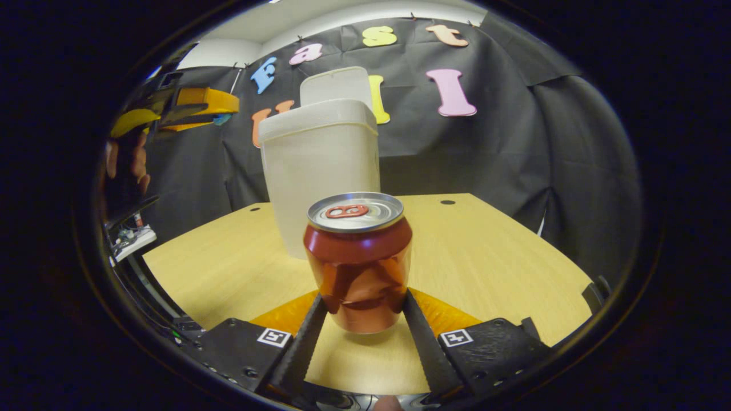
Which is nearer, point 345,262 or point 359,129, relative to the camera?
point 345,262

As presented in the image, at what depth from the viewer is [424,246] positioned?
33.7 centimetres

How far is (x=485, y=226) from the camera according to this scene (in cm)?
37.8

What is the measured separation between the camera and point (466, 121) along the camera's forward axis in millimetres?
571

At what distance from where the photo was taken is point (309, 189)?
27.6 cm

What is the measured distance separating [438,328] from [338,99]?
0.310 m

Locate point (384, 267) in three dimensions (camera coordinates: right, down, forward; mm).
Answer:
(7, 30, 84)

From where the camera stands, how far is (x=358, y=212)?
0.093m

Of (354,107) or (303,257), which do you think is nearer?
(354,107)

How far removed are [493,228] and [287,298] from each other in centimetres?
44.6

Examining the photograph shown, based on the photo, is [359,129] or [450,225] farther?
[450,225]

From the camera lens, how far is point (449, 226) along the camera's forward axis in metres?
0.415

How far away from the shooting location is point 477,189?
681 mm

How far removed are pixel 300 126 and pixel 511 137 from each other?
0.799 m

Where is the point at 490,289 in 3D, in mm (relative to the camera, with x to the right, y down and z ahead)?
(163, 116, 182)

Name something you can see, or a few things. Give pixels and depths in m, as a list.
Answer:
- pop can (358, 262): 0.080 m
- white garbage bin (320, 182): 0.270 m
- pale wooden bench (491, 251): 0.270 m

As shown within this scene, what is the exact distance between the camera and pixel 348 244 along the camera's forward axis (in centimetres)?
8.1

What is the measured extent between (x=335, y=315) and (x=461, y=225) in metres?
0.390
